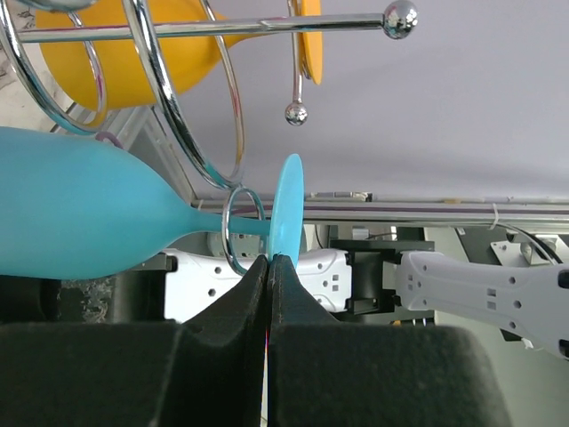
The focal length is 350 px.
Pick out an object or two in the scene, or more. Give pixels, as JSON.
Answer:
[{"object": "teal wine glass", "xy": [81, 214]}, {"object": "wine glass rack", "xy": [223, 27]}]

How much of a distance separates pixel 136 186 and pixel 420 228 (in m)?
0.531

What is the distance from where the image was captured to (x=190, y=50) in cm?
21.4

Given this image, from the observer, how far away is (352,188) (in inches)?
23.09

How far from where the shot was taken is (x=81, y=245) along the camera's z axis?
0.550 ft

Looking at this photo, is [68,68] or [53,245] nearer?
[53,245]

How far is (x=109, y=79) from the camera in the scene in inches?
8.63

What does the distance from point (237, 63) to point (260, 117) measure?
0.083 meters

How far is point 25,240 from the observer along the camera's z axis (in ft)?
0.540

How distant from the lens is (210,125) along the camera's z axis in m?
0.520

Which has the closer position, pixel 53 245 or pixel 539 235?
pixel 53 245

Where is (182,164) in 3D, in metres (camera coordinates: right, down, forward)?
(-0.178, -0.091, 0.588)

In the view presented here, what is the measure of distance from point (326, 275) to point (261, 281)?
24.3 cm

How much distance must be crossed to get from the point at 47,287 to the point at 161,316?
8.6cm

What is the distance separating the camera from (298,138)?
51.6 cm

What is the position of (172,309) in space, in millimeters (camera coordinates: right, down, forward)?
(-85, 68, 258)

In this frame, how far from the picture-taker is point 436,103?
1.443ft

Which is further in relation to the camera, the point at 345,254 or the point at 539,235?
the point at 539,235
